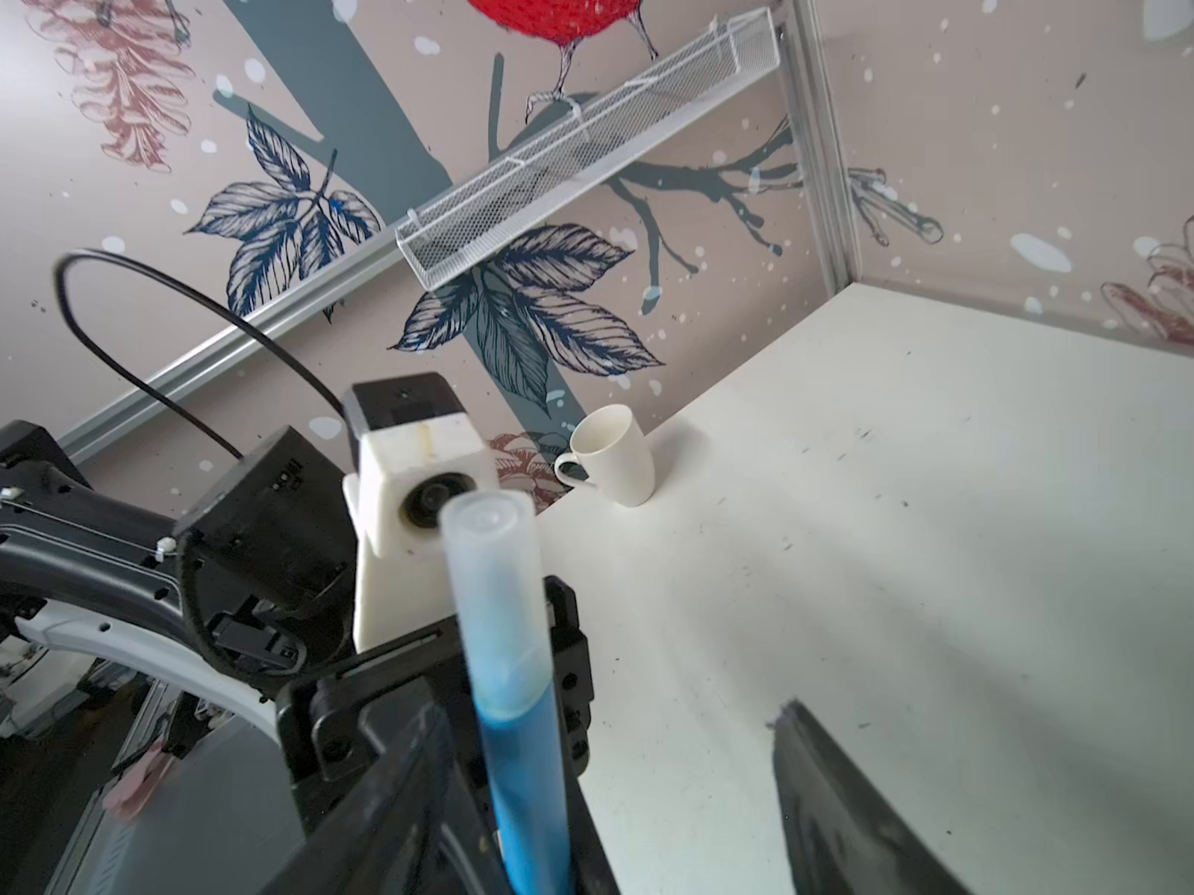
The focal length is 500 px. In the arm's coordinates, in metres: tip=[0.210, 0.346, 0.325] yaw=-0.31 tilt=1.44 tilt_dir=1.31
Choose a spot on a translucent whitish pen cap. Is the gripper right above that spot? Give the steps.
Translucent whitish pen cap: pixel (487, 520)
Where the gripper would land: (613, 729)
Gap right in the image: about -0.002 m
Gap up in the image: about 0.009 m
Image right, in the arm's axes = (cos(yaw), sin(yaw)) = (cos(-0.31), sin(-0.31)) = (0.952, -0.305)
Image up, in the arm's axes = (-sin(yaw), cos(yaw)) = (0.305, 0.952)
Move = gap right * image right + gap up * image up = -0.002 * (0.952, -0.305) + 0.009 * (0.305, 0.952) = (0.001, 0.009) m
Target = tip + move = (0.210, 0.346) + (0.001, 0.009) = (0.211, 0.355) m
Distance to move = sqrt(0.001^2 + 0.009^2) = 0.009 m
Lined up (within 0.02 m)? 0.009 < 0.02, so yes
